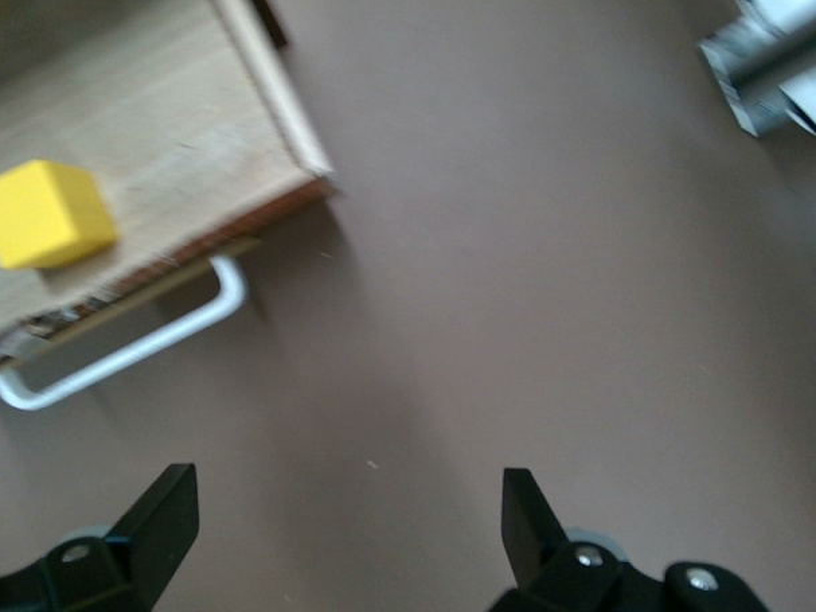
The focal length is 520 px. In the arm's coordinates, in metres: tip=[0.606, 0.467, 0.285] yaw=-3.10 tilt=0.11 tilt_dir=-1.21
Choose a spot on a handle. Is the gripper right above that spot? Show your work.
Handle: at (231, 295)
Where the gripper would land: (385, 355)
Gap right in the picture ≈ -0.094 m
Gap up in the picture ≈ 0.057 m
Picture right, in the arm's axes = (cos(yaw), sin(yaw)) = (cos(-3.10), sin(-3.10)) = (-0.999, -0.042)
Picture up, in the arm's axes = (-sin(yaw), cos(yaw)) = (0.042, -0.999)
Move = gap right · picture right + gap up · picture up = -0.094 · (-0.999, -0.042) + 0.057 · (0.042, -0.999) = (0.096, -0.053) m
Goal = tip + move = (0.606, 0.467) + (0.096, -0.053) = (0.702, 0.414) m
Distance to move = √(0.096² + (-0.053)²) = 0.110 m
Lined up (within 0.02 m)? 0.110 ≥ 0.02, so no
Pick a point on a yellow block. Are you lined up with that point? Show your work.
Yellow block: at (41, 215)
Where the gripper would land: (385, 355)
Gap right in the picture ≈ -0.185 m
Gap up in the picture ≈ 0.104 m
Picture right, in the arm's axes = (cos(yaw), sin(yaw)) = (cos(-3.10), sin(-3.10)) = (-0.999, -0.042)
Picture up, in the arm's axes = (-sin(yaw), cos(yaw)) = (0.042, -0.999)
Move = gap right · picture right + gap up · picture up = -0.185 · (-0.999, -0.042) + 0.104 · (0.042, -0.999) = (0.189, -0.096) m
Goal = tip + move = (0.606, 0.467) + (0.189, -0.096) = (0.795, 0.371) m
Distance to move = √(0.189² + (-0.096)²) = 0.212 m
Lined up (within 0.02 m)? 0.212 ≥ 0.02, so no
